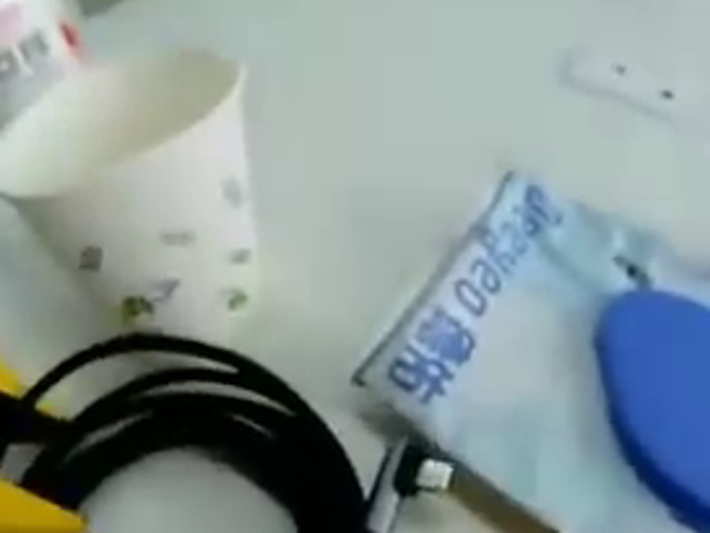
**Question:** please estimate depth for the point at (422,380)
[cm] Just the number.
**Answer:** 13.8

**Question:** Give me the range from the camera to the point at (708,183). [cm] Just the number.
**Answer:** 21.4

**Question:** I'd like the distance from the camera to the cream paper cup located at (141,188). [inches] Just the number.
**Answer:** 4.6

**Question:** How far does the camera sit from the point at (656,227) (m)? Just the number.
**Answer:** 0.195

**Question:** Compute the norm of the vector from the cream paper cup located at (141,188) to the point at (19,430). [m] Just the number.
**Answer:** 0.081

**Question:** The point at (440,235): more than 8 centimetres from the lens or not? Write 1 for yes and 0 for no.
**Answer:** 1

